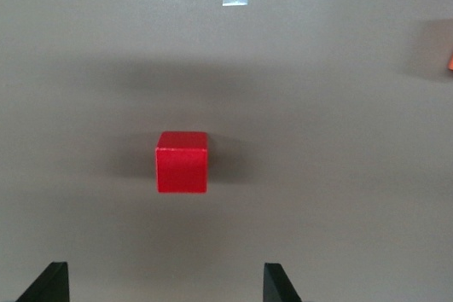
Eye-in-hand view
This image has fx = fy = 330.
Q1. What's the minimum gripper opening that fits around the red block located at 182,150? [centimetres] Number only.
A1. 4.8

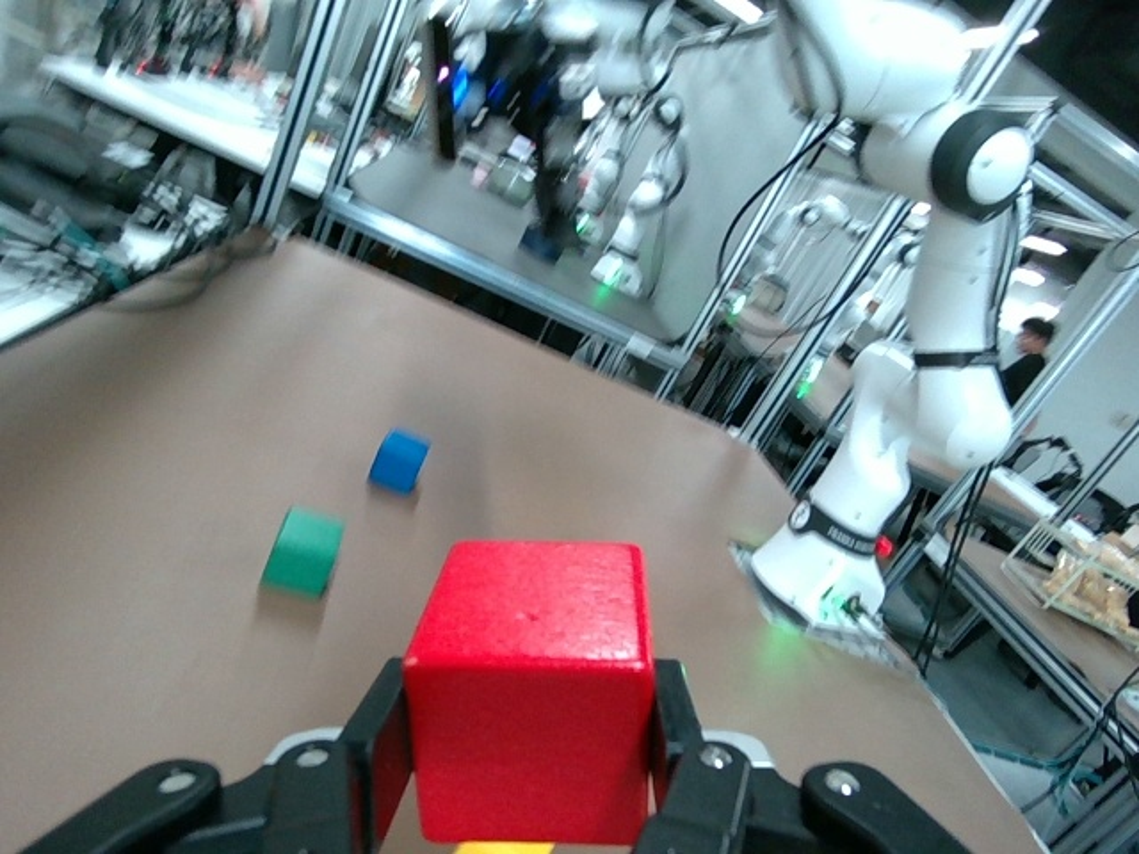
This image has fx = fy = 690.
Q2. What's the minimum gripper opening that fits around the green cube? [centimetres] Number only.
A2. 5.0

